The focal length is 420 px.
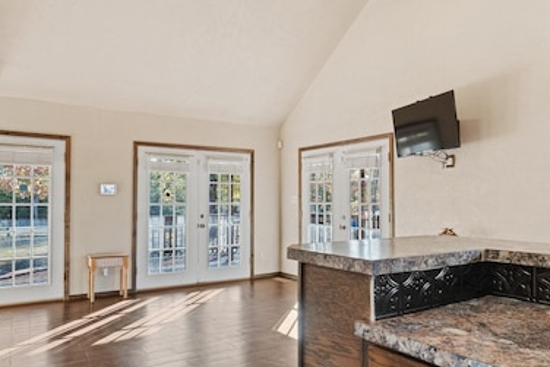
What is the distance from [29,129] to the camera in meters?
5.41

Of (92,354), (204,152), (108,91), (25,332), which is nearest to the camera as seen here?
(92,354)

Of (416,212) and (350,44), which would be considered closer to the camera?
(416,212)

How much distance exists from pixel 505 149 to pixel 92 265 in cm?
489

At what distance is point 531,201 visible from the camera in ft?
12.0

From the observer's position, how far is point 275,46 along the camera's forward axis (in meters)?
5.53

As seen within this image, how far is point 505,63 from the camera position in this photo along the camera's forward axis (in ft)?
12.8

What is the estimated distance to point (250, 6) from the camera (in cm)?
485

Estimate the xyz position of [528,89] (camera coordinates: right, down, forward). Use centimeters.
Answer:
(222, -81, 373)

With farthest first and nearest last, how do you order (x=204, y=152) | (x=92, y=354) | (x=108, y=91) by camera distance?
1. (x=204, y=152)
2. (x=108, y=91)
3. (x=92, y=354)

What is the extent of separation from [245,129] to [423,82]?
3169 mm

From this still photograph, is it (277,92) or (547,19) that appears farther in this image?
(277,92)

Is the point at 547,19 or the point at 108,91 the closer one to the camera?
the point at 547,19

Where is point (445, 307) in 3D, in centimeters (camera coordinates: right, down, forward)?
(60, 44, 146)

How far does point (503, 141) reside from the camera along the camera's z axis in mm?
3906

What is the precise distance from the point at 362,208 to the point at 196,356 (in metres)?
3.02

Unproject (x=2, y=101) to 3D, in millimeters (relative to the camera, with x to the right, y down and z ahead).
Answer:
(-3315, -984, 5268)

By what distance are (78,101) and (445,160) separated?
459 cm

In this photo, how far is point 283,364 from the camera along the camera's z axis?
10.9ft

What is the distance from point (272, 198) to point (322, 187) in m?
1.15

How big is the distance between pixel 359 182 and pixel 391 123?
3.13 feet

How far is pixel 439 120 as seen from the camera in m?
4.22

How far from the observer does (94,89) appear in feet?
18.0
